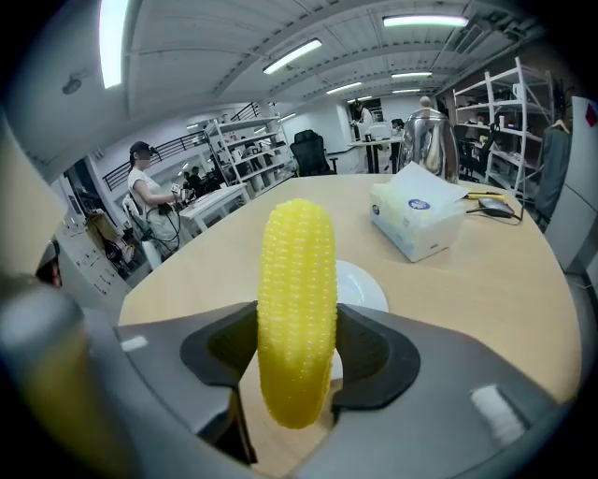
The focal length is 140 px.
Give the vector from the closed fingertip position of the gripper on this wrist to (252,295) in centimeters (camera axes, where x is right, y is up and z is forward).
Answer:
(-7.1, -4.8, 10.8)

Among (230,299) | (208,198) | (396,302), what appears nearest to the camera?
(396,302)

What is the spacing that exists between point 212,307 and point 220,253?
6.88 inches

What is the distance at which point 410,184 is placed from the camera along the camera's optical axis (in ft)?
0.589

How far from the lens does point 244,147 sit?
3.201 m

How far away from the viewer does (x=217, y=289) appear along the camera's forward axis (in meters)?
0.245

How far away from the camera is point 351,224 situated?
0.294 meters

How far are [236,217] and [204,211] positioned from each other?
0.680 m

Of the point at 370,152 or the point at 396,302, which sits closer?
the point at 396,302

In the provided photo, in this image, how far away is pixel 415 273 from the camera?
0.517 feet

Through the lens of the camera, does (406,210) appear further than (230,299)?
No

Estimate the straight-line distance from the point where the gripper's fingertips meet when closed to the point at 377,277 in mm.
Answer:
134

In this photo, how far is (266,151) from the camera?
3.174 metres

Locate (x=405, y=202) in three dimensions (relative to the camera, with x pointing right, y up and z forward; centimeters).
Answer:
(14.0, 4.2, 16.1)

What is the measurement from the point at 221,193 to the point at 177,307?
4.003 feet

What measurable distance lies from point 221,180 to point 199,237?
3.521m

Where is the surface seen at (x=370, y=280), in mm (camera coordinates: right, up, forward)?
(93, -61, 169)

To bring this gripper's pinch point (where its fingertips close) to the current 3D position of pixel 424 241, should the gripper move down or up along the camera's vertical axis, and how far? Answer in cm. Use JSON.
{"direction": "up", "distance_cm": 4.3}

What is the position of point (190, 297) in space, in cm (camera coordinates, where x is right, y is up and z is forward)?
(-23.7, -13.6, 24.4)

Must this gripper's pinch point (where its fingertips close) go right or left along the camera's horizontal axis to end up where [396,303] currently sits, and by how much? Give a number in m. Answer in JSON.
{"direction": "right", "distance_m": 0.123}

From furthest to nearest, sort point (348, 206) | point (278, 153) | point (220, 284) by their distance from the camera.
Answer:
point (278, 153), point (348, 206), point (220, 284)

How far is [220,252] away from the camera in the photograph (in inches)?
13.96

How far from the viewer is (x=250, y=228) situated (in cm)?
41.7

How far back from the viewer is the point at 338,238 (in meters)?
0.270

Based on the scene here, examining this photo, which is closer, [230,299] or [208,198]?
[230,299]

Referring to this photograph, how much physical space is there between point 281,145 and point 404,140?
4008mm

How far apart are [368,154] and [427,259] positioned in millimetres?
2242
